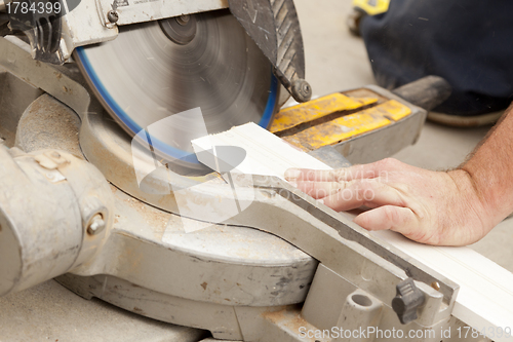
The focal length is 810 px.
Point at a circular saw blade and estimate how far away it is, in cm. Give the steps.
Position in the image: (181, 80)
Edge pixels: (84, 74), (277, 84)
Size in pixels = sqrt((277 - 84)**2 + (84 - 74)**2) = 193 px
Physical size ~ 20.4 cm
Distance = focal length * physical size / size in pixels = 810 * 20.4 / 193 = 85.6 cm
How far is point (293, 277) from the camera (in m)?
0.755
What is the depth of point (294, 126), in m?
1.008
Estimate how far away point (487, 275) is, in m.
0.754
